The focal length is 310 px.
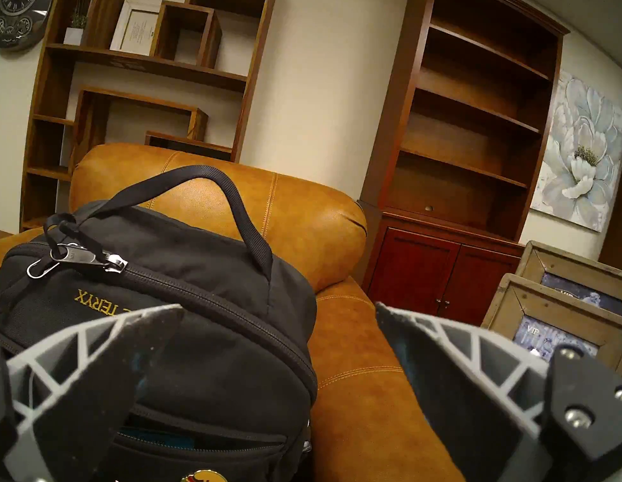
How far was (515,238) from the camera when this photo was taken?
5.805 feet

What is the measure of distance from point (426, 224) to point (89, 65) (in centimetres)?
206.3

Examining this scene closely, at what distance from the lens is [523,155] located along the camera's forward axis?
1.776 meters

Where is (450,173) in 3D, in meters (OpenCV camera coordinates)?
(0.873, -0.413, 1.925)

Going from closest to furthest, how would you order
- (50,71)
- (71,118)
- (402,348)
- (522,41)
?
(402,348)
(50,71)
(71,118)
(522,41)

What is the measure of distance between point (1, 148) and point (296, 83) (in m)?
1.892

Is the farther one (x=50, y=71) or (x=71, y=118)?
(x=71, y=118)

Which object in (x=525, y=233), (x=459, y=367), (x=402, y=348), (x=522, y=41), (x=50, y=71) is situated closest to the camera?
(x=459, y=367)

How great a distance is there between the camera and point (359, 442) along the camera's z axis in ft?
1.219

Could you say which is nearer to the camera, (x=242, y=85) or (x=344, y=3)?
(x=242, y=85)

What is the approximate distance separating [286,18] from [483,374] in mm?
1972

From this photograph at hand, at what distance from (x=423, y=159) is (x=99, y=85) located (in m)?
1.932

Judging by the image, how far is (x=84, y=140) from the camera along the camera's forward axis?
1.413 metres

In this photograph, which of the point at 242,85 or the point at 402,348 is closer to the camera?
the point at 402,348

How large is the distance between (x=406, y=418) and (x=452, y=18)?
6.782ft

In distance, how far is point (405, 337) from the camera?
0.098 metres

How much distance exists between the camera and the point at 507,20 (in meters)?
1.544

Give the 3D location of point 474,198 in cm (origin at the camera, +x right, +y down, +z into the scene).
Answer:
(105.3, -26.9, 199.0)

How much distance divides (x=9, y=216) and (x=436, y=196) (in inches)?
107.97

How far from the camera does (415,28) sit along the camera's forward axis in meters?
1.472

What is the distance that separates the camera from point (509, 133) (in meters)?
1.827

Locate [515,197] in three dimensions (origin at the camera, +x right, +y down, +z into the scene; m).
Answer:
(1.222, -0.247, 1.802)

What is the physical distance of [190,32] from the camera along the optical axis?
153.2cm
